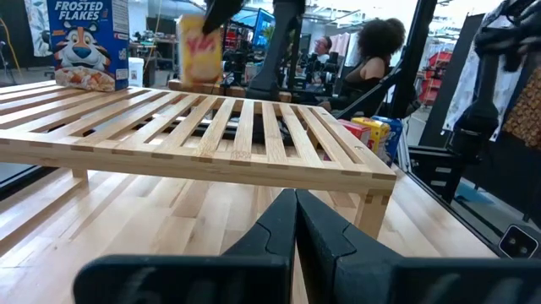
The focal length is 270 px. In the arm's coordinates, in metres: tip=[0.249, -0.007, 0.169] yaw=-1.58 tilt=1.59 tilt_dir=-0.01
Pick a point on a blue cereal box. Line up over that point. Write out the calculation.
Blue cereal box: pixel (89, 21)
Where the gripper would land: below the picture
Gap right in the picture: about -0.238 m
Gap up in the picture: about 0.259 m
Picture right, in the arm's axes = (cos(yaw), sin(yaw)) = (cos(-1.58), sin(-1.58)) = (-0.009, -1.000)
Picture up, in the arm's axes = (-sin(yaw), cos(yaw)) = (1.000, -0.009)
Move = gap right * picture right + gap up * picture up = -0.238 * (-0.009, -1.000) + 0.259 * (1.000, -0.009) = (0.261, 0.236) m
Goal = tip + move = (0.249, -0.007) + (0.261, 0.236) = (0.510, 0.229) m
Distance to move = sqrt(0.261^2 + 0.236^2) = 0.352 m
Lined up before moving (within 0.02 m)? 0.352 >= 0.02, so no
